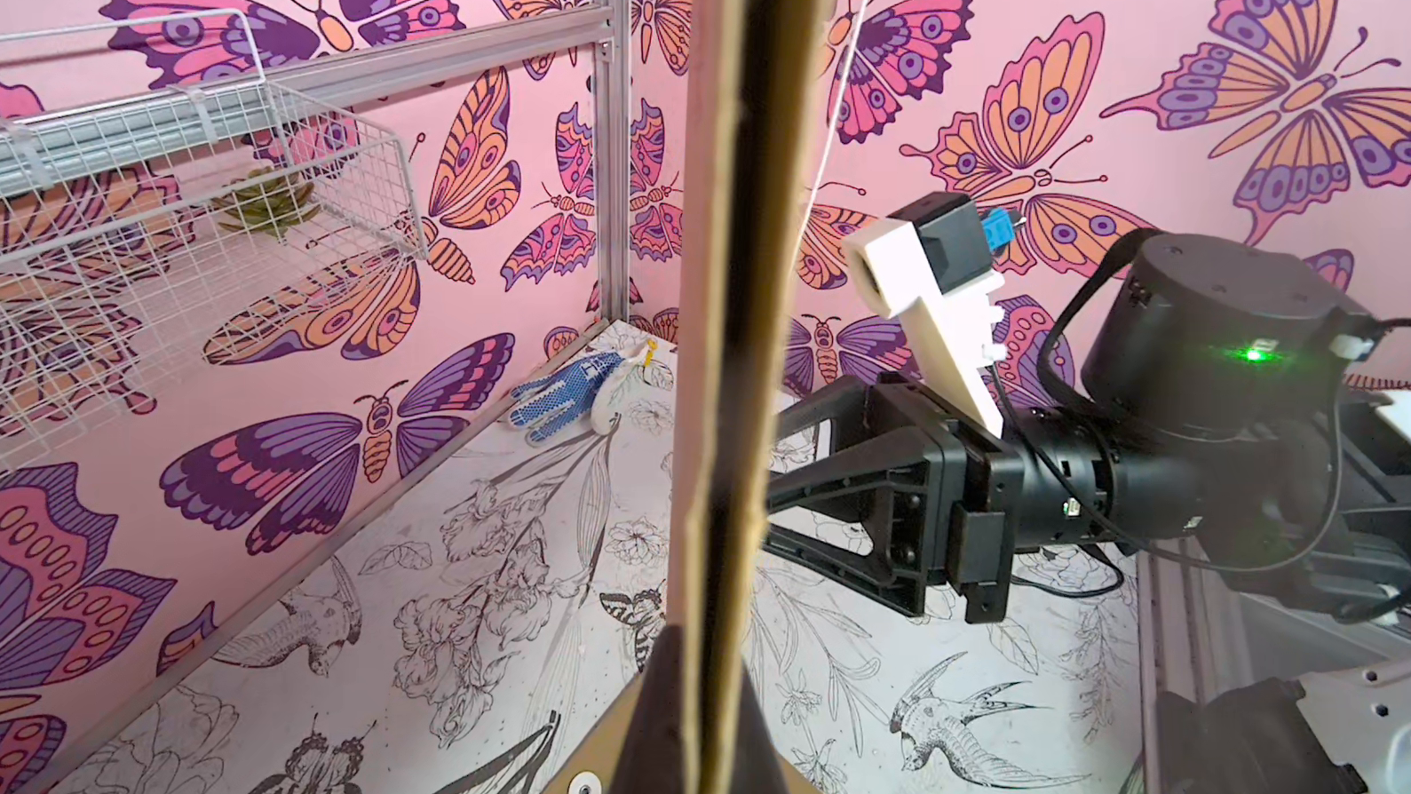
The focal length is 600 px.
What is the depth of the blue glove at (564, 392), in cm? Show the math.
Real span ≈ 16.1 cm
Opposite edges: (514, 425), (621, 356)
Apparent span = √((621 - 514)² + (425 - 356)²) = 127 px
Distance from the camera = focal length · real span / apparent span = 600 · 16.1 / 127 = 76.1 cm
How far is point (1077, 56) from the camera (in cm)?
53.1
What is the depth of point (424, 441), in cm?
70.0
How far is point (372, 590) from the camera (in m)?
0.561
